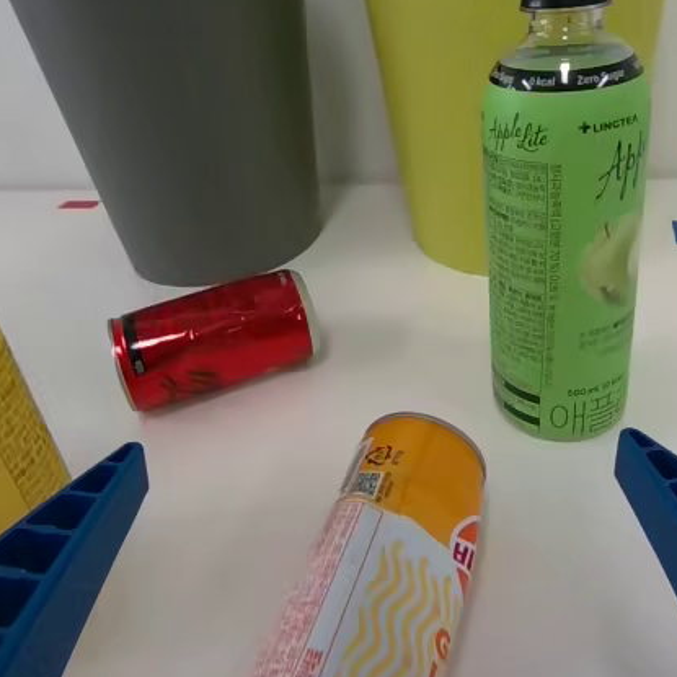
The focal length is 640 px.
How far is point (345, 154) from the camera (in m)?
0.603
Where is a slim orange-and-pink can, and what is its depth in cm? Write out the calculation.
Pixel: (366, 606)
Edge pixels: (293, 592), (449, 659)
Size in pixels = √((449 − 293)² + (659 − 592)²) = 170 px
Real size ≈ 5.0 cm
Distance = focal length × real size / size in pixels = 640 × 5.0 / 170 = 18.8 cm
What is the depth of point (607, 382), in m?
0.280
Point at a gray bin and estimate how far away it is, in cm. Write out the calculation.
Pixel: (190, 97)
Edge pixels: (67, 125), (312, 94)
Size in pixels = √((312 − 67)² + (125 − 94)²) = 247 px
Real size ≈ 16.8 cm
Distance = focal length × real size / size in pixels = 640 × 16.8 / 247 = 43.5 cm
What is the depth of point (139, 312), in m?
0.338
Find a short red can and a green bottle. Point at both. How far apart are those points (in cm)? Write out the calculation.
Short red can: pixel (214, 336), depth ≈ 33.1 cm
Green bottle: pixel (565, 204), depth ≈ 23.6 cm
Offset in the image plane ≈ 16.5 cm
Depth offset = 33.1 − 23.6 = 9.5 cm
Distance = √(offset in the image plane² + depth offset²) = √(16.5² + 9.5²) = 19.0 cm
